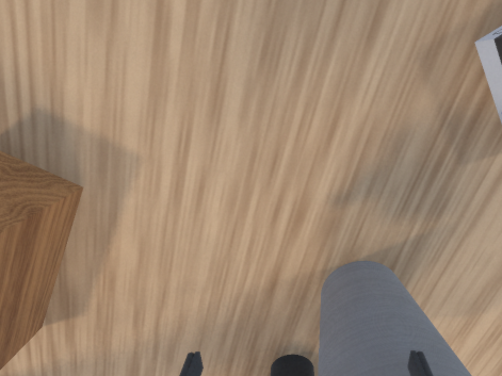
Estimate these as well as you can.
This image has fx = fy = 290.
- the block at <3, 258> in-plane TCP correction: left by 15 centimetres / up by 2 centimetres
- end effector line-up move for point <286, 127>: left by 1 centimetre / up by 7 centimetres
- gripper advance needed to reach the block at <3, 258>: 4 centimetres
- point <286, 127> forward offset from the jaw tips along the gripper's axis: 10 centimetres
